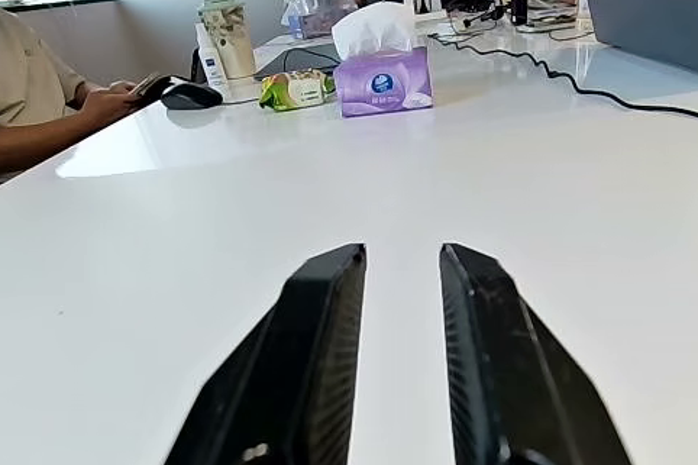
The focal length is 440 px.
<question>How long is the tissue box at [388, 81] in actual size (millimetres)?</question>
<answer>Roughly 116 millimetres at its longest.</answer>
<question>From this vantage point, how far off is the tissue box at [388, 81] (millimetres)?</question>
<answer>The tissue box at [388, 81] sits about 534 millimetres away.</answer>
